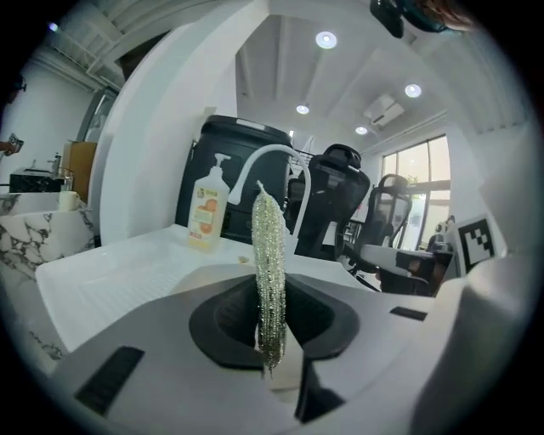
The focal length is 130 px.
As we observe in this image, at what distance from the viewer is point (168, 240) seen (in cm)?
35.3

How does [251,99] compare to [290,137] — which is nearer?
[290,137]

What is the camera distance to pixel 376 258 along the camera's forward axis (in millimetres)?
139

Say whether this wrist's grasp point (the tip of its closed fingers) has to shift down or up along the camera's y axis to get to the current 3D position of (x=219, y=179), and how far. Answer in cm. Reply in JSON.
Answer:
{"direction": "up", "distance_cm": 15.4}

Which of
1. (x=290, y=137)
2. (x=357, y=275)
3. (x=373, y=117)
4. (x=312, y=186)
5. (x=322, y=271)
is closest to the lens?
(x=322, y=271)

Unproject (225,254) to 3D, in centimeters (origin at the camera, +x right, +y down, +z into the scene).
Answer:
(-14.6, 13.3, 39.4)

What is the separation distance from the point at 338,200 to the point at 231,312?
89.6 centimetres

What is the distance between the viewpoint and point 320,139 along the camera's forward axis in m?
4.973

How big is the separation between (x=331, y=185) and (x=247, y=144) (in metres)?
0.557

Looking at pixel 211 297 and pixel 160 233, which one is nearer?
pixel 211 297

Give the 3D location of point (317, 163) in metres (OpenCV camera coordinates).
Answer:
(0.272, -0.292, 0.691)

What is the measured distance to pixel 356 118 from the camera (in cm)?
397.2

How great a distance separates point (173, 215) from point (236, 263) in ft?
1.189

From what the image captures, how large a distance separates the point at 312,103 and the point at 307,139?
1.541m

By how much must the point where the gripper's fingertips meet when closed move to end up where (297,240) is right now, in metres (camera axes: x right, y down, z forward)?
(0.073, 0.030, 0.272)

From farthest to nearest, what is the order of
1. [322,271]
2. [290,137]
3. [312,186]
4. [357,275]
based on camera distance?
[357,275] → [312,186] → [290,137] → [322,271]

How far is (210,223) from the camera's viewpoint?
13.73 inches

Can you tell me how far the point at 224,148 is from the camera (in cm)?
55.0

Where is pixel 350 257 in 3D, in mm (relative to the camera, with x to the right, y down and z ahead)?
(724, 393, 1017)

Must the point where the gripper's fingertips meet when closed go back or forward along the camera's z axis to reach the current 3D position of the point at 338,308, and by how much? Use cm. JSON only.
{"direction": "back", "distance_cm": 5.6}

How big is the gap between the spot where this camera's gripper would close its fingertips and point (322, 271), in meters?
0.386

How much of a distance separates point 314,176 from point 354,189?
32.8 centimetres

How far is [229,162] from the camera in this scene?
1.836 ft

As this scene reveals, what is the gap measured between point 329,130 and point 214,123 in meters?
6.251

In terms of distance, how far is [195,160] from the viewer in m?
0.536

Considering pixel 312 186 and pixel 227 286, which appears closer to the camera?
pixel 227 286

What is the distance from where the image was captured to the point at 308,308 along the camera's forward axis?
68 millimetres
